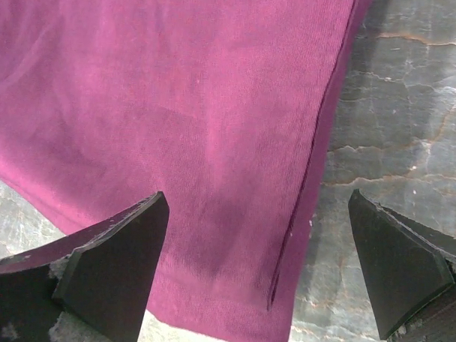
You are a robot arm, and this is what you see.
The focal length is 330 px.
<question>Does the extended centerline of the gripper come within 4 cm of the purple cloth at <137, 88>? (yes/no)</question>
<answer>No</answer>
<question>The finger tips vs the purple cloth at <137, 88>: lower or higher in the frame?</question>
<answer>Lower</answer>
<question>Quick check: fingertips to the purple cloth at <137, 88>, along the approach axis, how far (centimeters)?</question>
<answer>Approx. 9.1 cm</answer>
